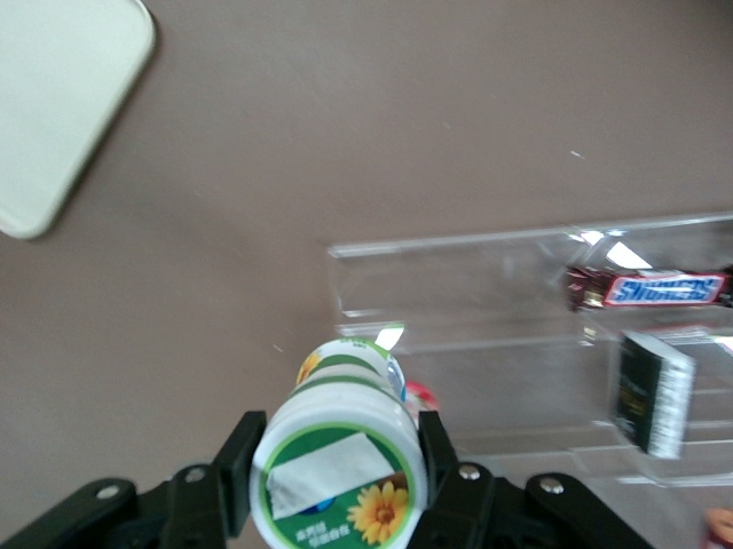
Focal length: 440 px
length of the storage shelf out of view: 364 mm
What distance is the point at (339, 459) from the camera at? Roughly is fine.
~13 cm
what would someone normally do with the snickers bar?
it's a chocolate bar, so it's normally eaten as a snack.
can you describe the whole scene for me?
a black gripper is holding a white tub with a green label and a yellow flower on it, above a brownish surface. to the right is a clear plastic container with a snickers bar and a small black and white box in it. part of a pale, rounded-corner object shows in the top left.
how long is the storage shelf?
the storage shelf is 364 mm long.
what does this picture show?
a black gripper holds a white and green tub next to a clear plastic container with a few small items in it.
